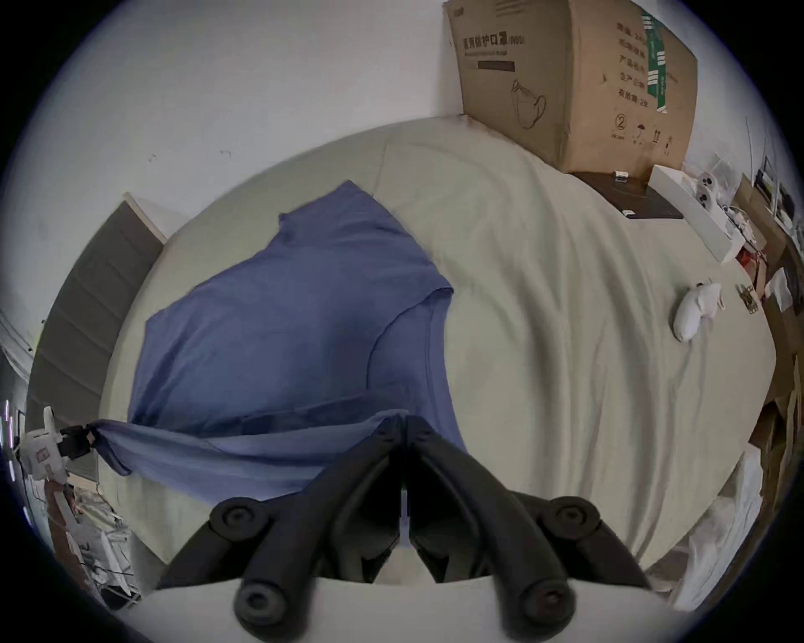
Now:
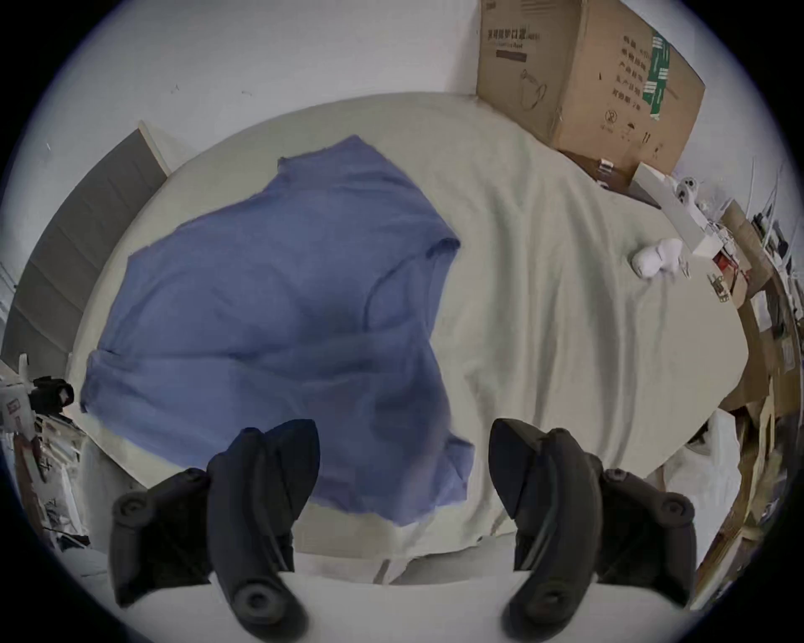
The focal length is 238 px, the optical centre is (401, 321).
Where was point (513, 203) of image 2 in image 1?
[546, 288]
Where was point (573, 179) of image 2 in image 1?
[601, 217]
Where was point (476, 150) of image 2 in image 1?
[487, 201]
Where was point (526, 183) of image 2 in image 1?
[555, 245]
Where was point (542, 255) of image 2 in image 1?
[586, 369]
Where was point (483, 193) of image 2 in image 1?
[510, 279]
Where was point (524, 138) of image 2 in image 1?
[533, 165]
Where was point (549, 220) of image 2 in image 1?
[589, 304]
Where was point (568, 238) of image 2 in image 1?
[612, 327]
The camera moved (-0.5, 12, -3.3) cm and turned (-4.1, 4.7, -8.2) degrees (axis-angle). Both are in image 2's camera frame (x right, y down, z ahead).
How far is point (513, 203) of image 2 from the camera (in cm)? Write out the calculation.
Match in image 1: (546, 288)
Lens distortion: too large to triangulate
Depth by eye ≈ 25.5 cm
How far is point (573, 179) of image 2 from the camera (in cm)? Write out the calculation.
Match in image 1: (601, 217)
Lens distortion: too large to triangulate
Depth by eye ≈ 29.9 cm
